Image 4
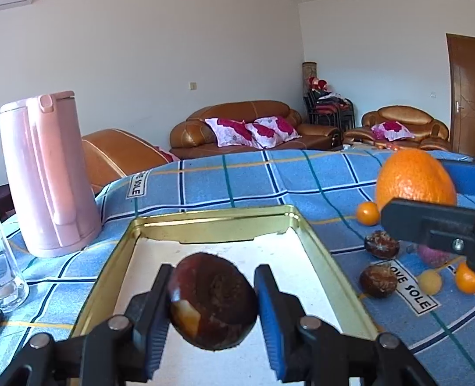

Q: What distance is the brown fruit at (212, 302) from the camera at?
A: ~3.6in
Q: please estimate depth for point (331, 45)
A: ~153.5in
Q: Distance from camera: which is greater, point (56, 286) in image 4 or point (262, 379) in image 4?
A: Point (56, 286) in image 4
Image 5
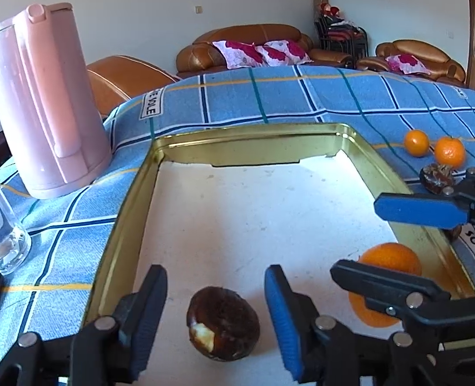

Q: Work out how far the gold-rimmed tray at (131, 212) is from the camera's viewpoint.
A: ~6.9in
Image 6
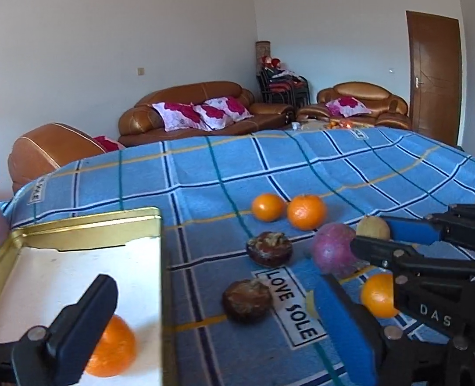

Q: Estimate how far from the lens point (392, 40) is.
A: ~121.1in
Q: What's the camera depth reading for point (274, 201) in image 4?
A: ~16.7in
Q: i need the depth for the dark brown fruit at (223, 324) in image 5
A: ~4.4in
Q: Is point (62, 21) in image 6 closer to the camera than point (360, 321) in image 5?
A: No
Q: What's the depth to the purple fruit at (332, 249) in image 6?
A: ~8.4in
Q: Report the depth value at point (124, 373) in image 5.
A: ~2.3in
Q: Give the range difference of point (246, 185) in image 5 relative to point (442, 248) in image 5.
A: ~5.0in
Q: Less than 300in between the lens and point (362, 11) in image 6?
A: Yes
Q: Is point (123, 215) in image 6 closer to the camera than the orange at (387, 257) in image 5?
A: No
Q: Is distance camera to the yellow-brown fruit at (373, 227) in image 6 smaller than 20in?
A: Yes
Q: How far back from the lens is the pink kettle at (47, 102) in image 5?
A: ~7.2in
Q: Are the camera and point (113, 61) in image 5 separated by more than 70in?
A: No
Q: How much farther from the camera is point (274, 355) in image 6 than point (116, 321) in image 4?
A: 3.7in
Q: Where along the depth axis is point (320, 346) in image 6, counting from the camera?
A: ~6.6in
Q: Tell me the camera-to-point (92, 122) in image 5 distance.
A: ~11.4in
